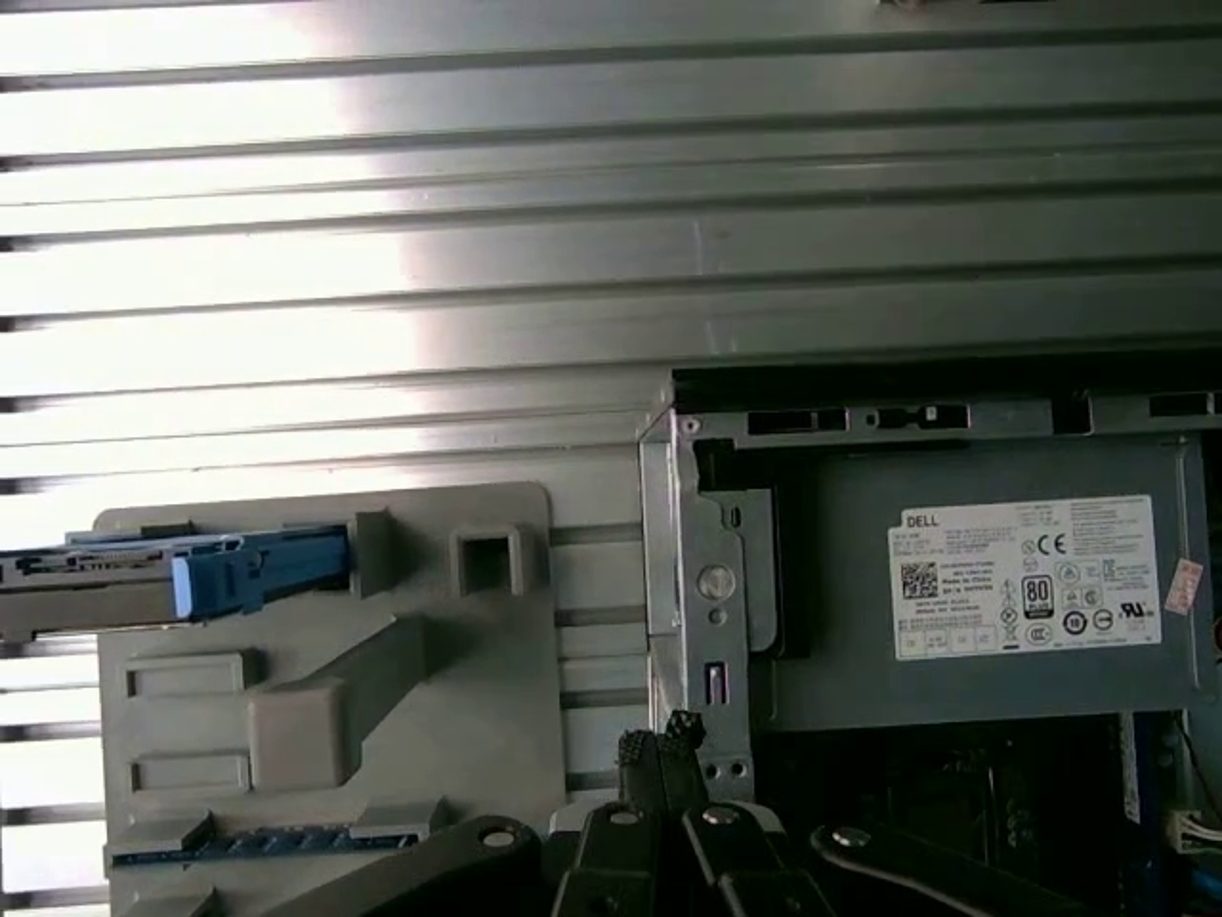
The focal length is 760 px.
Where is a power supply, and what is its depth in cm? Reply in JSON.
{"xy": [955, 595], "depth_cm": 21.2}
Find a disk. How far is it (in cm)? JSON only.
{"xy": [191, 577], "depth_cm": 20.2}
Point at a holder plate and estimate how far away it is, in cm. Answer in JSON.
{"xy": [497, 765], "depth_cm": 35.6}
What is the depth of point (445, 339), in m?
0.368
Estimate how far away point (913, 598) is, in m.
0.211
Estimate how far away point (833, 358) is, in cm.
37.0
